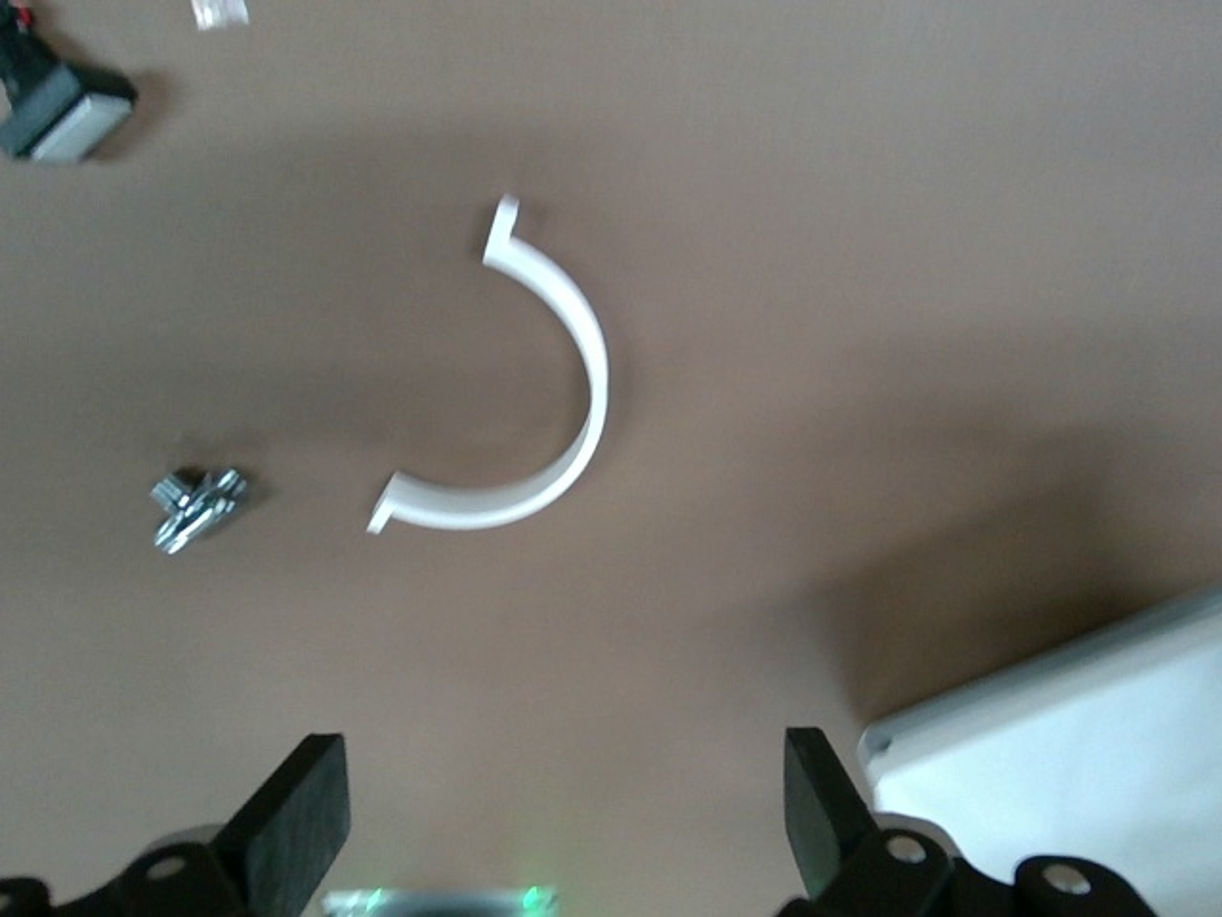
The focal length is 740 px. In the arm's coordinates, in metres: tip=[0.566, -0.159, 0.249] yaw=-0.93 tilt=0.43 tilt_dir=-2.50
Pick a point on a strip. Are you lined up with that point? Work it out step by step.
Strip: pixel (596, 383)
Where the gripper would land: (592, 353)
Gap right in the image ≈ 0.001 m
Gap up in the image ≈ -0.017 m
Image right, in the arm's axes = (cos(yaw), sin(yaw)) = (cos(-0.93), sin(-0.93)) = (0.598, -0.802)
Image up, in the arm's axes = (-sin(yaw), cos(yaw)) = (0.802, 0.598)
Move = gap right × image right + gap up × image up = 0.001 × (0.598, -0.802) + (-0.017) × (0.802, 0.598) = (-0.013, -0.011) m
New position = tip + move = (0.566, -0.159) + (-0.013, -0.011) = (0.553, -0.170) m
Distance to move = √((-0.013)² + (-0.011)²) = 0.017 m
Lined up (within 0.02 m)? 0.017 < 0.02, so yes
